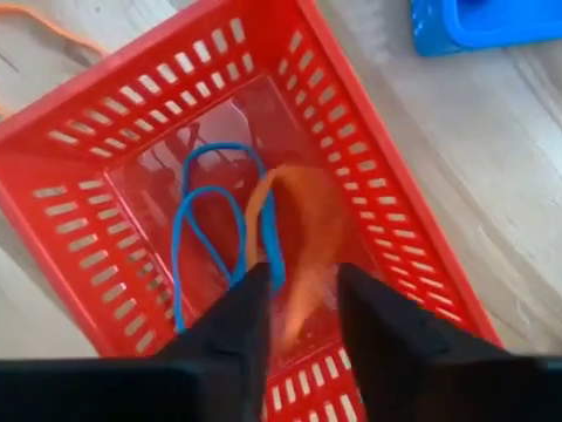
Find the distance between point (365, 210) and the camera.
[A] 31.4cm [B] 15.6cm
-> B
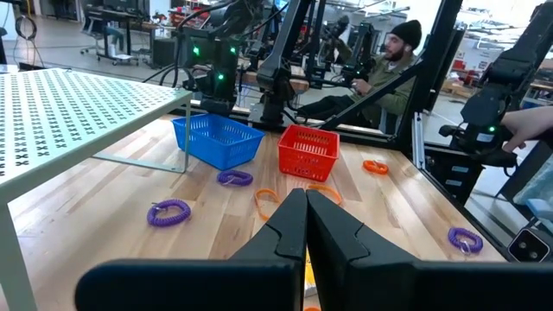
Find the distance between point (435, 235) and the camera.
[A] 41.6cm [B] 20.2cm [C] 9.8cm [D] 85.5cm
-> A
